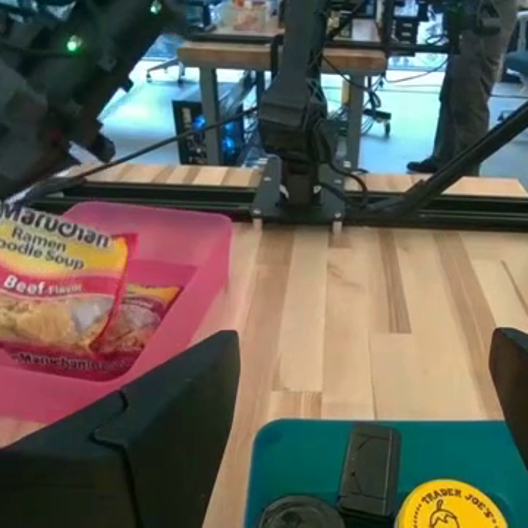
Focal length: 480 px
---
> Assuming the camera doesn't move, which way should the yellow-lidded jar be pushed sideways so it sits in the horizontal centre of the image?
Left.
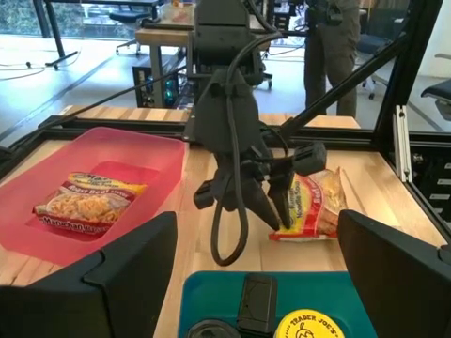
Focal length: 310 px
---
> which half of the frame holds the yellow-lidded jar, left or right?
Right.
